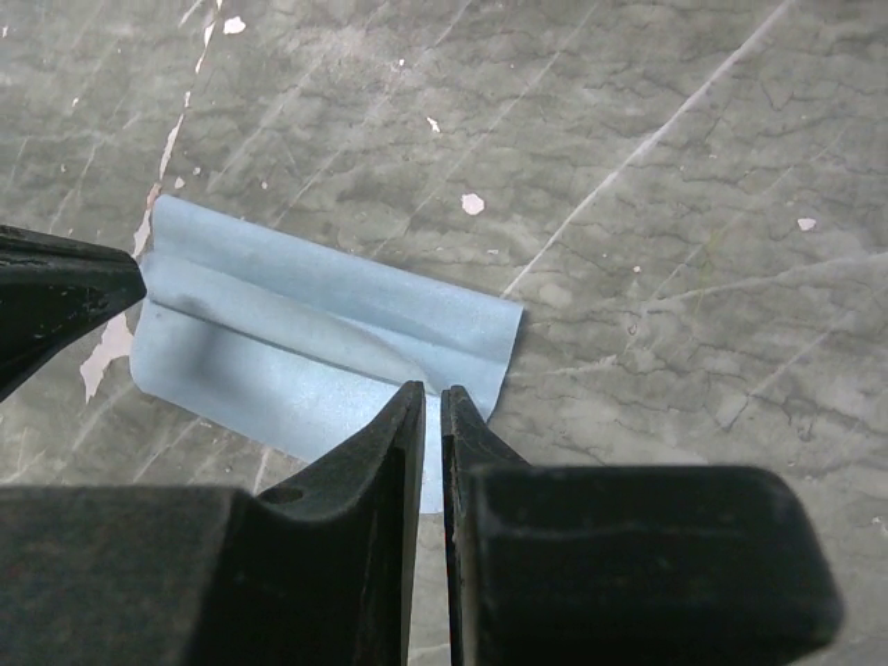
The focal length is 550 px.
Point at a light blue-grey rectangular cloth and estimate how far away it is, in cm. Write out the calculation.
Pixel: (282, 336)
Endpoints: (280, 450), (341, 253)
Size in pixels = √((341 - 280)² + (450 - 253)²) = 206 px
True size ≈ 7.2 cm
Distance = focal length × true size / size in pixels = 550 × 7.2 / 206 = 19.2 cm
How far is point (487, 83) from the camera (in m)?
0.176
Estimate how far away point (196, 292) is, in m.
0.199
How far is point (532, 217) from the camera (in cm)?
17.3
